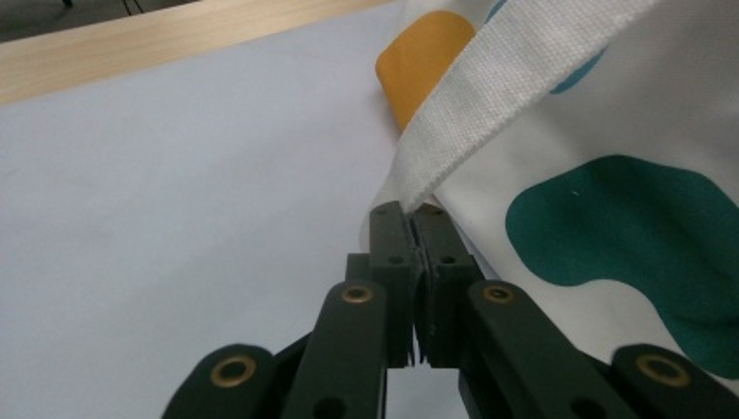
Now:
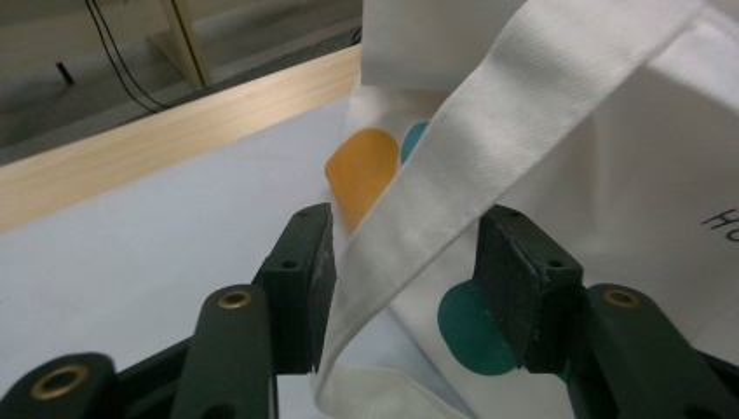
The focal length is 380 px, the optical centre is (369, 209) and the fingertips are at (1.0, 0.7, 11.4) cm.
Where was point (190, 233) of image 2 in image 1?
[222, 123]
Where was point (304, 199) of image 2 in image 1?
[348, 101]
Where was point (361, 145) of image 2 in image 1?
[427, 30]
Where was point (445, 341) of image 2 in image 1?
[513, 247]
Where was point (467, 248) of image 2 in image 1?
[554, 143]
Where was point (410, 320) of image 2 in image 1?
[466, 219]
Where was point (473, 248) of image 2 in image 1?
[561, 143]
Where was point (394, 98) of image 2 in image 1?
out of view
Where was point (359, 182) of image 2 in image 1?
[422, 71]
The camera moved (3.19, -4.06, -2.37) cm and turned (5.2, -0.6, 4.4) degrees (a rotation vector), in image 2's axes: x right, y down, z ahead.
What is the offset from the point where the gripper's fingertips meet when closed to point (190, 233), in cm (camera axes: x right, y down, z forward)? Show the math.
Same point in image 1: (222, 123)
Lens distortion: small
Corrected for the turn = (222, 123) rotated by (-5.2, 0.6, -4.4) degrees = (224, 170)
Parallax in y = 170 − 233 = -63 px
Pixels from centre = 170 − 209 = -39 px
Depth = (focal length × move down − pixels from centre × move ahead) / parallax = (380 × (-4.06) − (-39) × (-2.37)) / (-63) = (-1542.8 − 92.43) / (-63) = -1635.23 / (-63) = 26.0 cm
Right of the camera = (x − centre x) × depth / focal length = (190 − 369) × 26.0 / 380 = -12.2 cm
Down from the camera = (y − centre y) × depth / focal length = (233 − 209) × 26.0 / 380 = 1.6 cm
Offset = (right, down, depth) − fingertips = (-12.2, 1.6, 26.0) − (1.0, 0.7, 11.4) = (-13.2, 0.9, 14.6) cm
If I closed now, would that point be between the fingertips? no
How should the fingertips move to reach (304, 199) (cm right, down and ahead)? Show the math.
Same point in image 1: (348, 101)
Lens distortion: small
Corrected for the turn = (348, 101) rotated by (-5.2, 0.6, -4.4) degrees = (346, 139)
Parallax in y = 139 − 199 = -60 px
Pixels from centre = 139 − 209 = -70 px
Depth = (focal length × move down − pixels from centre × move ahead) / parallax = (380 × (-4.06) − (-70) × (-2.37)) / (-60) = (-1542.8 − 165.9) / (-60) = -1708.7 / (-60) = 28.5 cm
Right of the camera = (x − centre x) × depth / focal length = (304 − 369) × 28.5 / 380 = -4.9 cm
Down from the camera = (y − centre y) × depth / focal length = (199 − 209) × 28.5 / 380 = -0.8 cm
Offset = (right, down, depth) − fingertips = (-4.9, -0.8, 28.5) − (1.0, 0.7, 11.4) = (-5.9, -1.5, 17.1) cm
If I closed now, would that point be between the fingertips? no
